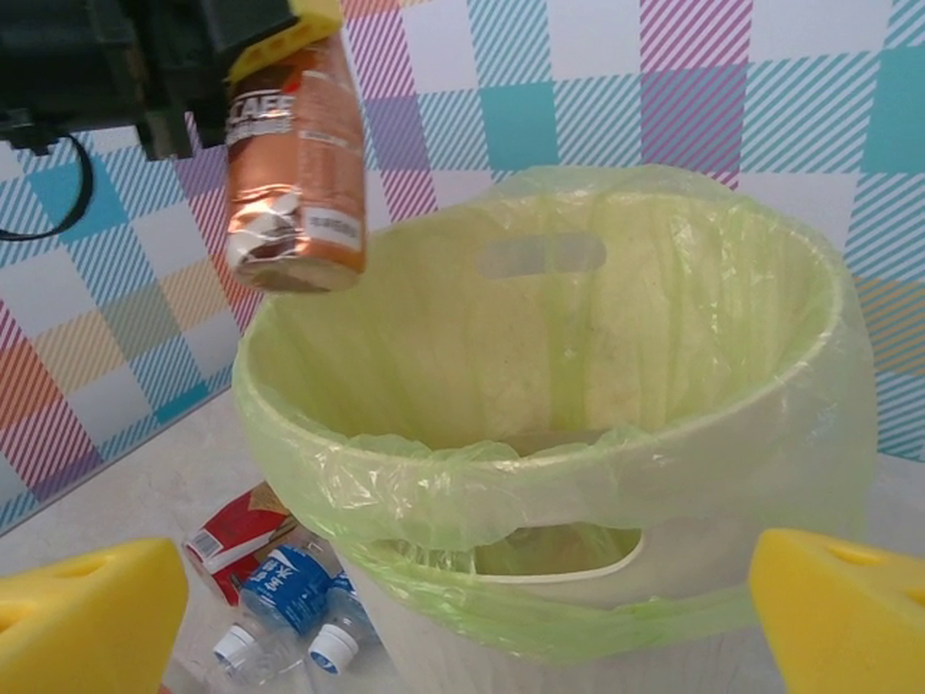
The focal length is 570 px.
What forward distance along the gripper's pointing direction separates the fingertips from the bin at pixel column 593, row 353?
The bin at pixel column 593, row 353: 30.0 cm.
Which way, and how far, should the hand shift sideways to be centered on the bin at pixel column 593, row 353?
Just about 9.6 cm right.
